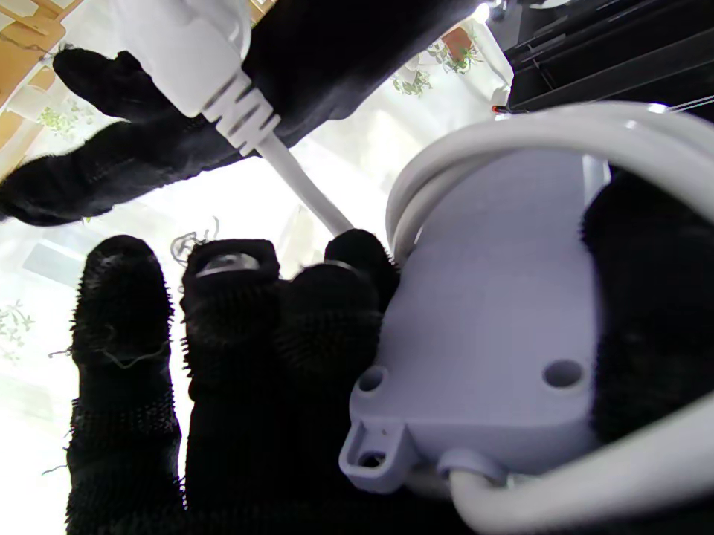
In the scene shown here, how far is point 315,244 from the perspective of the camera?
703 millimetres

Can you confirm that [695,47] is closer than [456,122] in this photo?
No

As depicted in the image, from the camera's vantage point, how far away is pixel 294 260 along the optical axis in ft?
2.207

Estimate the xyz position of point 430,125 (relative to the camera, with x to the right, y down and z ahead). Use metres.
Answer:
(0.177, -0.348, 1.008)

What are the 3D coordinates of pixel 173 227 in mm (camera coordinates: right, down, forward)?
(-267, -58, 577)

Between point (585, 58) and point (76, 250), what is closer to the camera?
point (76, 250)

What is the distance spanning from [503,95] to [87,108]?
1104 millimetres

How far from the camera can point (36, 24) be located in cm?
53.8

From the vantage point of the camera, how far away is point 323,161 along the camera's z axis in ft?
2.472

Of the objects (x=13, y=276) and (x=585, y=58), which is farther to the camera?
(x=585, y=58)

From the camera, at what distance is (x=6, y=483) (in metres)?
0.424

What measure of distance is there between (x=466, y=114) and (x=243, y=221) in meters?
0.759

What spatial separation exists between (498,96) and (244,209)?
92.4 centimetres

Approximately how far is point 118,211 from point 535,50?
341.0cm

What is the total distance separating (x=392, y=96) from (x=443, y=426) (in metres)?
0.981

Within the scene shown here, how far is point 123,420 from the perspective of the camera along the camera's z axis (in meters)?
0.093

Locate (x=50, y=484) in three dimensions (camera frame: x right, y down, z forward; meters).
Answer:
(-0.356, 0.252, 0.446)

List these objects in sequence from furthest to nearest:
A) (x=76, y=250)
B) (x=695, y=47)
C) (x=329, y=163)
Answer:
(x=695, y=47) > (x=329, y=163) > (x=76, y=250)

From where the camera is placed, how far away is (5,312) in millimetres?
454

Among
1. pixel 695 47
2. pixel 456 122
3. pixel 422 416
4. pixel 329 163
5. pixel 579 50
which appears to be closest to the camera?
pixel 422 416

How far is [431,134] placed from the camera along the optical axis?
1.001 meters

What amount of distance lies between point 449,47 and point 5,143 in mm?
1048

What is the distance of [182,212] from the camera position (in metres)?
0.588
